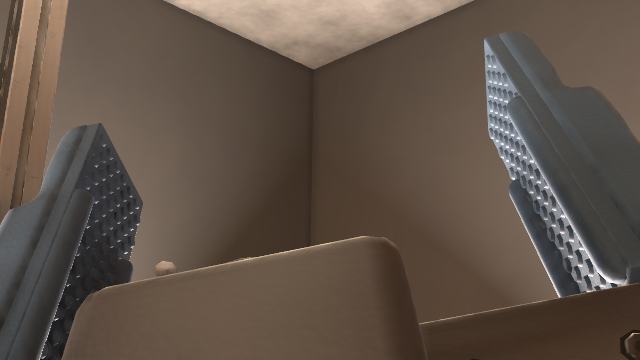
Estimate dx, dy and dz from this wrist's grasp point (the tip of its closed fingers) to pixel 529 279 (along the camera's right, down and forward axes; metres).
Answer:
(0.701, 0.344, 1.879)

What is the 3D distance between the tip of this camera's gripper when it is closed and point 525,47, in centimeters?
5.7

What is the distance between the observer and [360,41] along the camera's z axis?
9.084ft

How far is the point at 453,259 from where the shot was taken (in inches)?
88.87

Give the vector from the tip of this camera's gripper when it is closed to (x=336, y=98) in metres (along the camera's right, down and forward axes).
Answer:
(0.083, -0.370, 2.727)

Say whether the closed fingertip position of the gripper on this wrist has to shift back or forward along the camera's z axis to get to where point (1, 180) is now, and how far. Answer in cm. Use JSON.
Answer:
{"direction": "forward", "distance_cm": 33.5}

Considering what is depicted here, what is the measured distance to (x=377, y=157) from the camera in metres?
2.626

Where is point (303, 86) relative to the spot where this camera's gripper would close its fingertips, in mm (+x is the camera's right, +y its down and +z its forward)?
(-75, -439, 2811)

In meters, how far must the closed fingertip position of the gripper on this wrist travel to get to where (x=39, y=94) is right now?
0.443

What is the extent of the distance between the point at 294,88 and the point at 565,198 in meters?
2.858

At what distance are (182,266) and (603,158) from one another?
2293 millimetres

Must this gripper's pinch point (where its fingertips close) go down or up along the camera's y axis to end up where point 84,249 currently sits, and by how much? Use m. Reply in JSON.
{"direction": "down", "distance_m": 0.029}

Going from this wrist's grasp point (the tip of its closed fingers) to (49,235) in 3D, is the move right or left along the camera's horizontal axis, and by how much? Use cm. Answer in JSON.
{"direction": "left", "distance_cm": 4.8}

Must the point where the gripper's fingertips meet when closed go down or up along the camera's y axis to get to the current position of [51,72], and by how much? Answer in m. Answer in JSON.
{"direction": "up", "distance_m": 0.081}

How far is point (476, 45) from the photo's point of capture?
2.381 meters

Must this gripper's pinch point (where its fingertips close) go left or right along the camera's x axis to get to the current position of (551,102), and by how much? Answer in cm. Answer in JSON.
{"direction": "right", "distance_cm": 5.0}

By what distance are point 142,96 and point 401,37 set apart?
1.128 metres

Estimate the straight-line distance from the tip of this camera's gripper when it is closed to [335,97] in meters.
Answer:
2.760

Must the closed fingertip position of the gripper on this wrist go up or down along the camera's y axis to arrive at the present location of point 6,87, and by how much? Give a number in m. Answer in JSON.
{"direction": "up", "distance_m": 0.064}

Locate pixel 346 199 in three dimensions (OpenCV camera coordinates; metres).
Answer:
(0.117, 0.086, 2.704)
